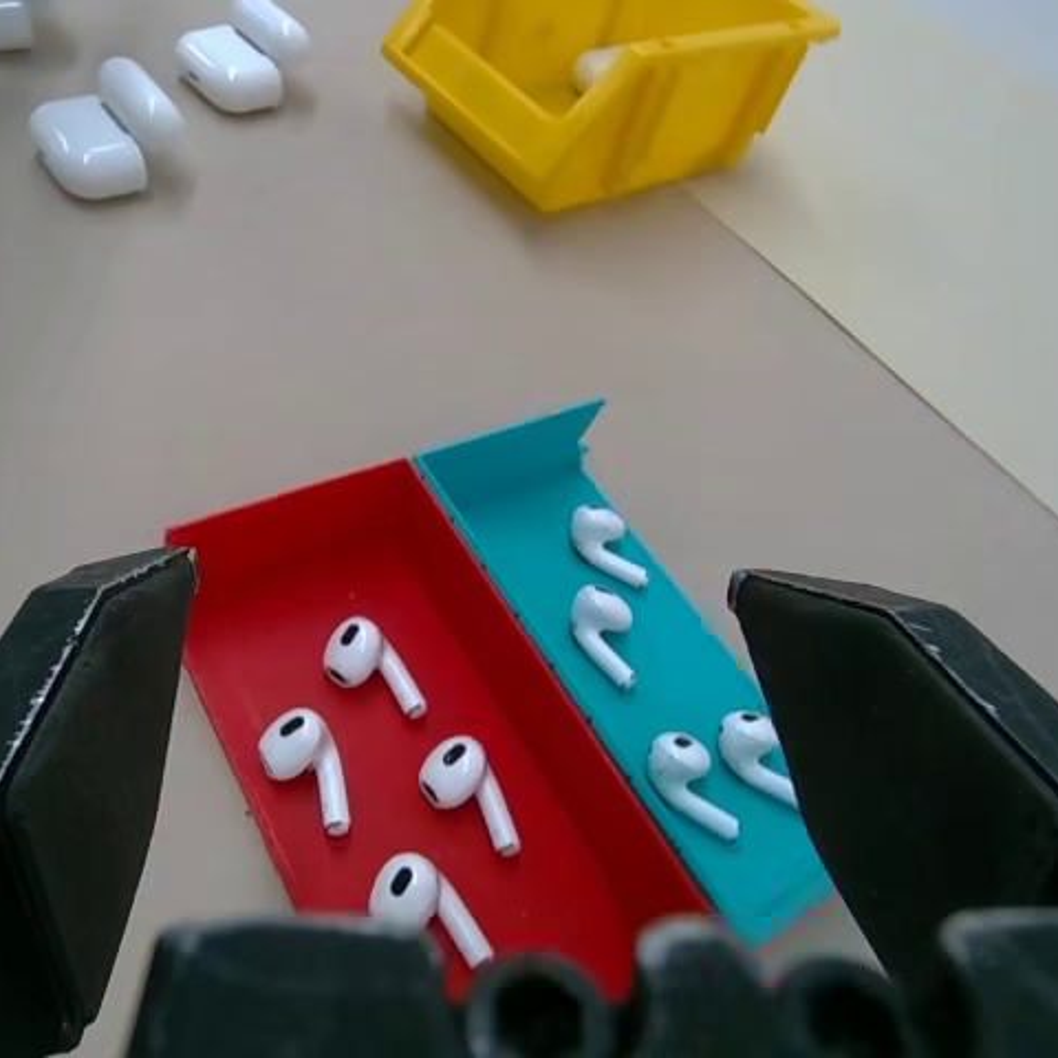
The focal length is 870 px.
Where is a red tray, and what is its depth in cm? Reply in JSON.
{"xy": [366, 545], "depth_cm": 26.1}
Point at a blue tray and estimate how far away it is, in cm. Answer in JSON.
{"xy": [514, 483], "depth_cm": 28.9}
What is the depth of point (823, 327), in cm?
38.8
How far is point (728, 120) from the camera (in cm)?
41.9
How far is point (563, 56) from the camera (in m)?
0.46
